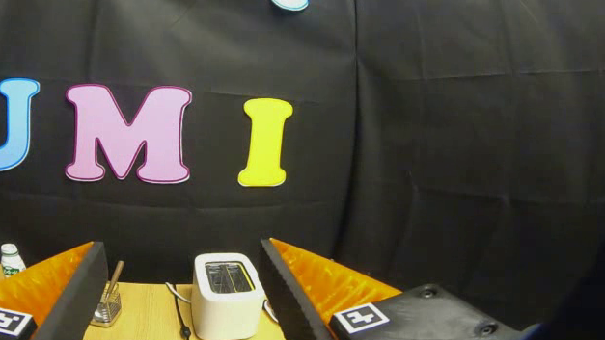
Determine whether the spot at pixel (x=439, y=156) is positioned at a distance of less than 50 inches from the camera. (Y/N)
Y.
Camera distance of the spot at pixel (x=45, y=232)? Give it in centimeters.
68.3 centimeters.
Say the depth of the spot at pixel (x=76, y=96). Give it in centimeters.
67.2 centimeters.
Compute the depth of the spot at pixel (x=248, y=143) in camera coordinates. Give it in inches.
37.1 inches.
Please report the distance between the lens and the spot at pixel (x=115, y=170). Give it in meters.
0.764 meters.
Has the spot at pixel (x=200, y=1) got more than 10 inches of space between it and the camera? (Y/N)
Y.
